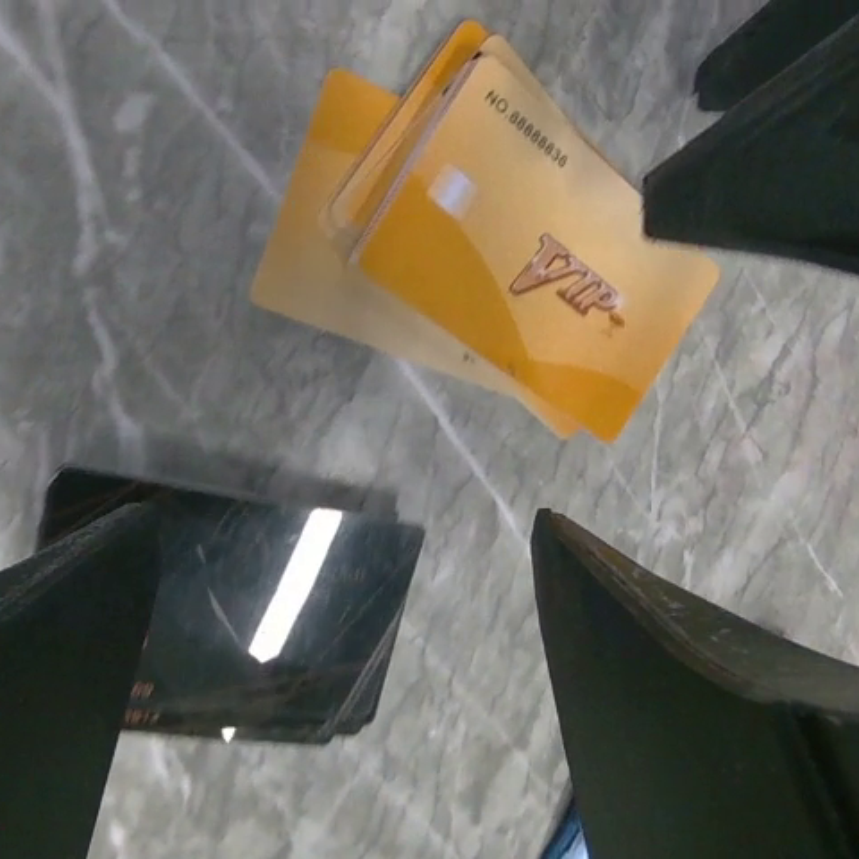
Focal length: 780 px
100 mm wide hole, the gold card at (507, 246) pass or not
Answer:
yep
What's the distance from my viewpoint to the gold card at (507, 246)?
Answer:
The camera is separated from the gold card at (507, 246) by 0.178 m.
